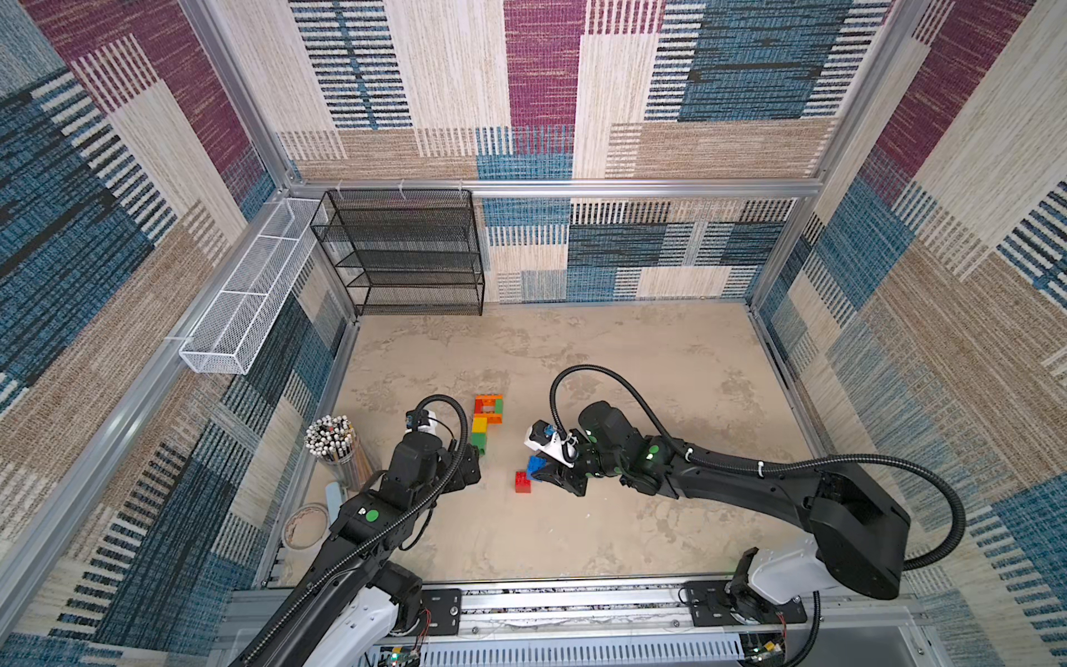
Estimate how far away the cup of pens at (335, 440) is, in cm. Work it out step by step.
Actual span: about 10.6 cm
Endpoints: (315, 420), (355, 460)
Span in pixels = sqrt((355 - 315)^2 + (460 - 420)^2) = 57 px
Focal length: about 420 px
Distance from the camera = focal length * actual span / span in pixels = 420 * 10.6 / 57 = 78.1 cm
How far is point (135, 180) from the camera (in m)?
0.60
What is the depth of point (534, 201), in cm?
101.6
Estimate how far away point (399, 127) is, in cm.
86.9
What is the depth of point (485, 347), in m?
1.15
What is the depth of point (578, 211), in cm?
104.2
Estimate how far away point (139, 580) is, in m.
0.60
